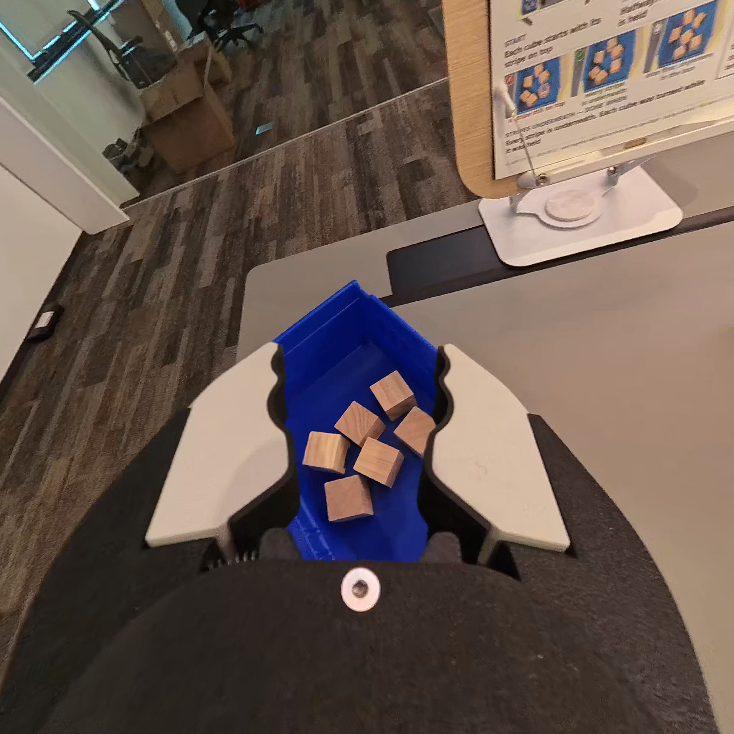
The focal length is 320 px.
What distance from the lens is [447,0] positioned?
0.262 meters

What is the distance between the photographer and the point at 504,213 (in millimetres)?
503

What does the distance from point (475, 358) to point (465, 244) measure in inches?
8.03

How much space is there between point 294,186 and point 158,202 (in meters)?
1.327

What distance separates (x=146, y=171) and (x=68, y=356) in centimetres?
209.2

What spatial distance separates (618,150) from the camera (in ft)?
1.056

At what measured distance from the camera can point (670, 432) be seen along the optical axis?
0.318 metres

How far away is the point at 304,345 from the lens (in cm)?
40.4

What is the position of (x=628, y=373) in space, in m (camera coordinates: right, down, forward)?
(0.286, 0.006, 0.353)

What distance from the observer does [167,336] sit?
5.731 ft

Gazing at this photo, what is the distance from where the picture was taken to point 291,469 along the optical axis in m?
0.073

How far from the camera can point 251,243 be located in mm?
1942

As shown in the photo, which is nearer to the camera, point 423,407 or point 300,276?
point 423,407

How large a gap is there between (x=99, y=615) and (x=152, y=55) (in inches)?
192.39

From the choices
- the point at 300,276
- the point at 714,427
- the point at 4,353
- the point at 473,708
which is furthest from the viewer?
the point at 4,353

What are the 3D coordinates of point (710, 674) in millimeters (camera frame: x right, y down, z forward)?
(256, 229, 242)

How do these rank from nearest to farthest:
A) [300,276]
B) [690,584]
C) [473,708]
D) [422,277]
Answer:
[473,708]
[690,584]
[422,277]
[300,276]

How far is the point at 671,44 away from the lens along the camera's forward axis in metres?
0.272

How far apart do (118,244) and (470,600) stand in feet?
10.637

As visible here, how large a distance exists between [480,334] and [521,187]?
6.73 inches

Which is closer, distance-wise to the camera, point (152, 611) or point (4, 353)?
point (152, 611)

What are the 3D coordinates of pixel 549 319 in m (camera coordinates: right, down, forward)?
(0.231, -0.061, 0.406)

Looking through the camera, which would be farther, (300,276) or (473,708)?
(300,276)
